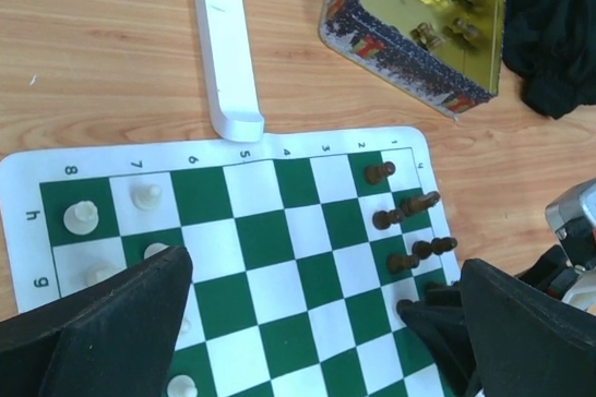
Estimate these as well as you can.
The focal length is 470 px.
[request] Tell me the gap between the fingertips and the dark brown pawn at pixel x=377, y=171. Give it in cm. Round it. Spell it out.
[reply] Twenty-five centimetres.
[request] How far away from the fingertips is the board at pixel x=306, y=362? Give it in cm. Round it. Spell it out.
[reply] Twenty centimetres.
